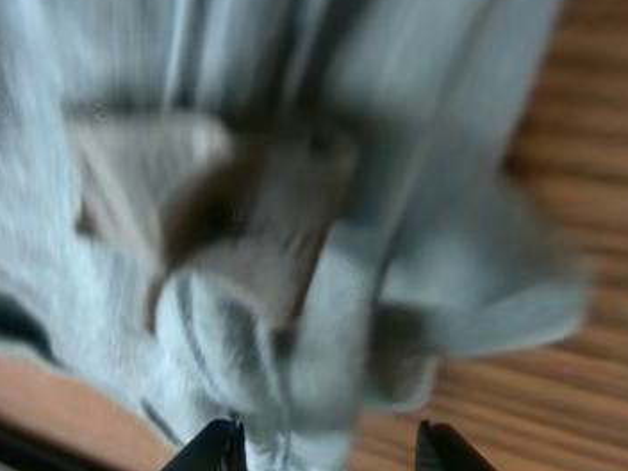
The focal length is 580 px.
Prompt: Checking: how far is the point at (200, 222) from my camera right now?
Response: The distance from the camera to the point at (200, 222) is 82 millimeters.

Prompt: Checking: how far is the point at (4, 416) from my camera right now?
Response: The distance from the camera to the point at (4, 416) is 281 millimeters.

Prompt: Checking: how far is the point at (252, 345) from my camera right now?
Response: The distance from the camera to the point at (252, 345) is 99 millimeters.

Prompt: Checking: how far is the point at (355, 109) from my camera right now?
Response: The distance from the camera to the point at (355, 109) is 73 millimeters.

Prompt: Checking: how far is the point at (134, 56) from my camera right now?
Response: The distance from the camera to the point at (134, 56) is 81 millimeters.

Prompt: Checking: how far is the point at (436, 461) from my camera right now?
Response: The distance from the camera to the point at (436, 461) is 83 millimeters.

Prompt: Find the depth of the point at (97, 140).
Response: The distance from the camera to the point at (97, 140) is 90 millimeters.

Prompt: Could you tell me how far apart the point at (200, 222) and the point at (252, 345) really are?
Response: Between the point at (200, 222) and the point at (252, 345), the distance is 28 millimeters.

